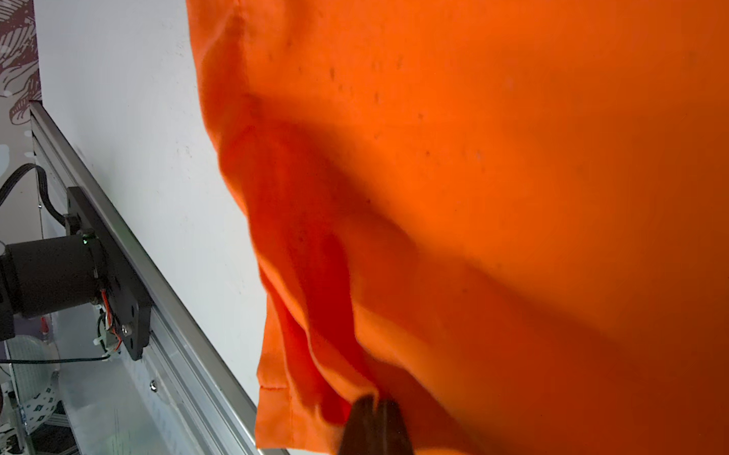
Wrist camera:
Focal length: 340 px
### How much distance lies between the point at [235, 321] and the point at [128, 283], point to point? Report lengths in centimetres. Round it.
Around 14 centimetres

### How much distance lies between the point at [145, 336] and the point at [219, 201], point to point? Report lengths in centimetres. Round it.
Around 18 centimetres

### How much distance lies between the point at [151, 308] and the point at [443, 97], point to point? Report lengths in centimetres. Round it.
Around 29 centimetres

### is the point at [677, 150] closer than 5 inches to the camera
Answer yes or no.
Yes

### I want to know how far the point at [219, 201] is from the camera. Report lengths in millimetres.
Around 195 millimetres

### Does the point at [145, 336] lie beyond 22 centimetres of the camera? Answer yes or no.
Yes

